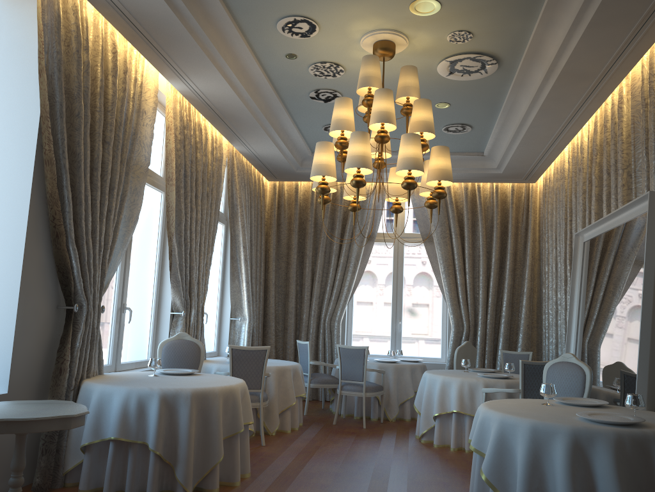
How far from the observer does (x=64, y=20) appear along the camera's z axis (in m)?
4.86

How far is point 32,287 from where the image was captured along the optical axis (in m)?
4.60

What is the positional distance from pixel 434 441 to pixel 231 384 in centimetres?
299

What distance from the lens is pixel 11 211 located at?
455 cm

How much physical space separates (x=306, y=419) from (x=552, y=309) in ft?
13.8

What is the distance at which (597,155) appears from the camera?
7040 mm

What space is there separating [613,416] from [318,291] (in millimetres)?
6892

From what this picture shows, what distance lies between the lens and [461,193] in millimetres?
10595

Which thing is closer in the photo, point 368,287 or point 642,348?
point 642,348

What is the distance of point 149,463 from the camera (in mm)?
4426

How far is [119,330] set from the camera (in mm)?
6316

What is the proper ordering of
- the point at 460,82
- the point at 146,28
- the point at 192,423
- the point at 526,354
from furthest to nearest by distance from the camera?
the point at 526,354 > the point at 460,82 > the point at 146,28 > the point at 192,423

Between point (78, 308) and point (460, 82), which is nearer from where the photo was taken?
point (78, 308)

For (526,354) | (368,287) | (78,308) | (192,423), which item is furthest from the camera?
(368,287)

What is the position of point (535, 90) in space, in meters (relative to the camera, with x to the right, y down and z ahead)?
(2.38, -1.78, 6.49)

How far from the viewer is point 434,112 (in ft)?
25.5

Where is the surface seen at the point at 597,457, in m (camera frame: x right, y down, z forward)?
(1.68, 1.32, 3.54)

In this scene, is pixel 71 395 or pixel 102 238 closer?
pixel 71 395

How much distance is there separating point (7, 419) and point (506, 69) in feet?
19.0

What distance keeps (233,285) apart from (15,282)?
5060 millimetres

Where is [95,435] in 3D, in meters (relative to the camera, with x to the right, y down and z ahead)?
(-1.83, 1.49, 4.48)

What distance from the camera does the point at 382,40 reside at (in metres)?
5.77

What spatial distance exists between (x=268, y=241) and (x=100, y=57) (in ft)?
19.2
